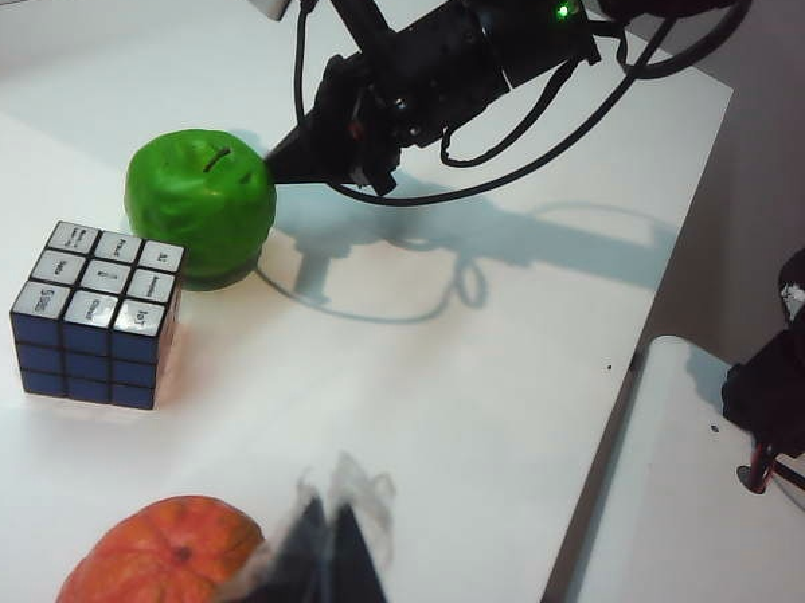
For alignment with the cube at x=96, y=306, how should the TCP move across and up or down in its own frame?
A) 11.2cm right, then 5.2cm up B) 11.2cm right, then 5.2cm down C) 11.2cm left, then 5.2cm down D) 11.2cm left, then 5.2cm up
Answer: C) 11.2cm left, then 5.2cm down
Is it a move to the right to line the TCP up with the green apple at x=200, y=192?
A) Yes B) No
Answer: B) No
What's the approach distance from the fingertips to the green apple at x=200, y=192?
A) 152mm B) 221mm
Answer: B) 221mm
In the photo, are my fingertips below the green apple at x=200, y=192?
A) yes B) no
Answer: A) yes
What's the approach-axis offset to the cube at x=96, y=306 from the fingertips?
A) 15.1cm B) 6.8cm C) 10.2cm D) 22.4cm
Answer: A) 15.1cm
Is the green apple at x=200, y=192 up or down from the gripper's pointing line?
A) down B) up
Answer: A) down
